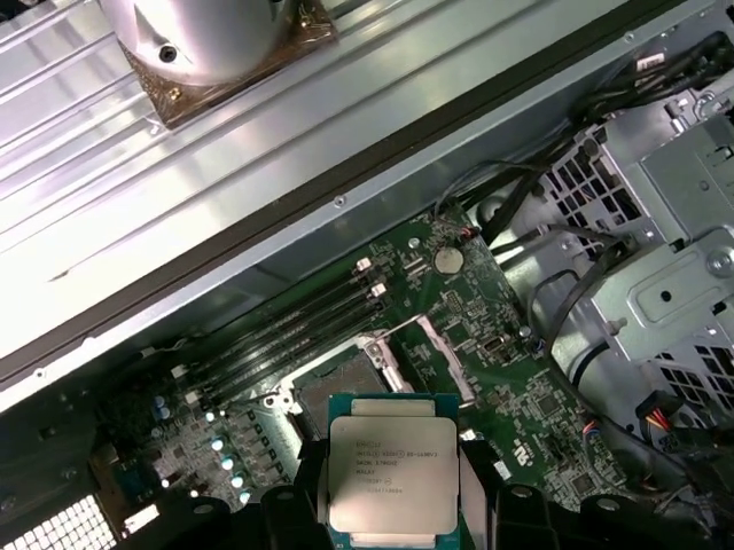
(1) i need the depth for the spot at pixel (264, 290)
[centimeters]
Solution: 29.7
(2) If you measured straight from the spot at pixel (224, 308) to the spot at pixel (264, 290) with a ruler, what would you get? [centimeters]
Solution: 2.9
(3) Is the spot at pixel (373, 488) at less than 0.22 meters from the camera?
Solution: Yes
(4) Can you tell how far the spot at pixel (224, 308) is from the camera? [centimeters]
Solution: 29.7
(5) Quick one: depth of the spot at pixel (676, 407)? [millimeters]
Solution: 277
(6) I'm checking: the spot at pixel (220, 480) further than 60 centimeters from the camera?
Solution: No
